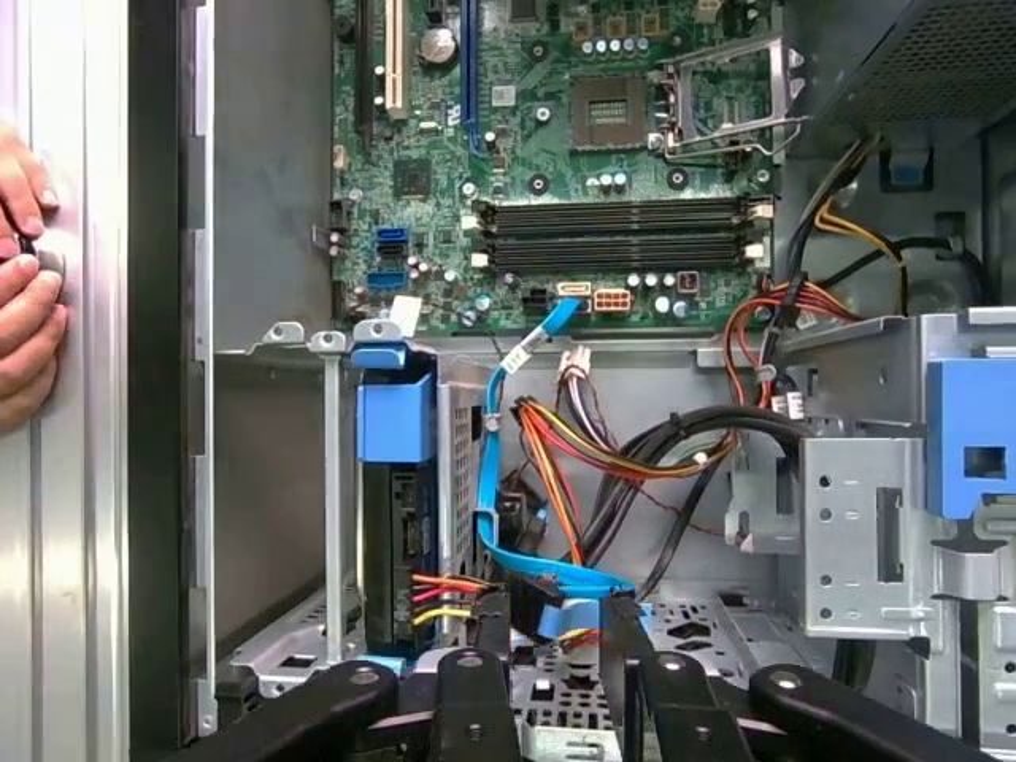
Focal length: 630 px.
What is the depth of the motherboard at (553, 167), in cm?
34.9
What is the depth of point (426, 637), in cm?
21.4
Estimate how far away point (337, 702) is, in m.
0.090
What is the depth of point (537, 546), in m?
0.347
